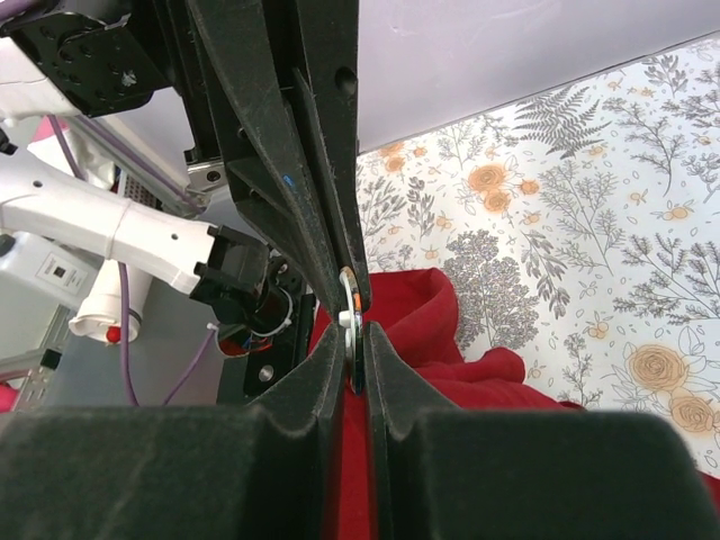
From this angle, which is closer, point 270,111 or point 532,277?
point 270,111

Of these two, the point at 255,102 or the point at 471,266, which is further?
the point at 471,266

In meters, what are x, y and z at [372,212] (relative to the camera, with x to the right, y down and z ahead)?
(0.017, -0.085, 0.597)

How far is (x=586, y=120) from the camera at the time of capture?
519 millimetres

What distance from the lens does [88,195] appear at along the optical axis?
0.41 m

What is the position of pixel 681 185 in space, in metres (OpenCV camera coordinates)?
(0.313, -0.088, 0.427)

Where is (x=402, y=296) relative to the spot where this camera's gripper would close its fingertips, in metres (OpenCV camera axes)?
(0.048, 0.005, 0.350)

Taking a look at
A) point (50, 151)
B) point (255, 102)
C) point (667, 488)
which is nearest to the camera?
point (667, 488)

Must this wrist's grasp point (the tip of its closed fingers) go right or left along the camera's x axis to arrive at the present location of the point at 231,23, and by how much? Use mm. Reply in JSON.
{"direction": "left", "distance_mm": 38}

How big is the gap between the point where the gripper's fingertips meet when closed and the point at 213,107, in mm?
97

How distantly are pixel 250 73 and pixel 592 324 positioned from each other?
0.37 meters

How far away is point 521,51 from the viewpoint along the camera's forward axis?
0.59m

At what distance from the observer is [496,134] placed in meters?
0.57

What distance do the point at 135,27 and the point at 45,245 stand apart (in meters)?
0.62

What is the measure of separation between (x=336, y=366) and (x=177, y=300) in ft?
2.13

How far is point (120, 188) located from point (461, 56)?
576 mm

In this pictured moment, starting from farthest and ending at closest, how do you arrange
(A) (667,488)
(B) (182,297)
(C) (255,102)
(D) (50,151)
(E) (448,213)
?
(B) (182,297) → (D) (50,151) → (E) (448,213) → (C) (255,102) → (A) (667,488)

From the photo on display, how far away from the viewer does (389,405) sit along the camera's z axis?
0.258 ft

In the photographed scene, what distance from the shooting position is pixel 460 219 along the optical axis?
0.53 m

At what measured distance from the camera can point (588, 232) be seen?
0.44m

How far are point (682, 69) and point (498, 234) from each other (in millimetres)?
284

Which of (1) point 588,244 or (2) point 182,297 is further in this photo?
(2) point 182,297

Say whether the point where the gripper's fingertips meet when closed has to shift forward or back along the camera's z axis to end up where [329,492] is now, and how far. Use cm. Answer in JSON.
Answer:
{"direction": "back", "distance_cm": 9.0}

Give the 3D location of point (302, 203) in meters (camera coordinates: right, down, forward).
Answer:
(-0.020, -0.024, 0.150)

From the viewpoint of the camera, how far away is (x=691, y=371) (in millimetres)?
344

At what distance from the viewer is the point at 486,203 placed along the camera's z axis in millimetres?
520

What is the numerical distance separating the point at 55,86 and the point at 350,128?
0.677 feet
